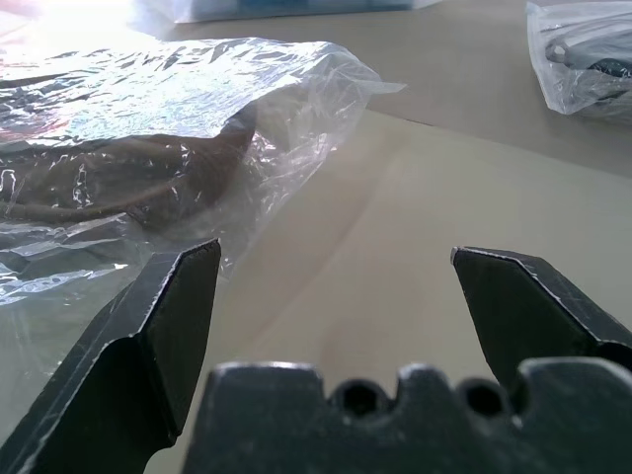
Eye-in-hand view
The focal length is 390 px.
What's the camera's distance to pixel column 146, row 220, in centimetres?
14.5 centimeters.
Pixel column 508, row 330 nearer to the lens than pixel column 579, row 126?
Yes.
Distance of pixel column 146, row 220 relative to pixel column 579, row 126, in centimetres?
22.3 centimeters.
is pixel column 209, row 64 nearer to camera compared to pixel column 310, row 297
No.
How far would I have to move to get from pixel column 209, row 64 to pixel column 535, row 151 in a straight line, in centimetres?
17.0 centimeters.
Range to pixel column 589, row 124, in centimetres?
21.0 centimeters.
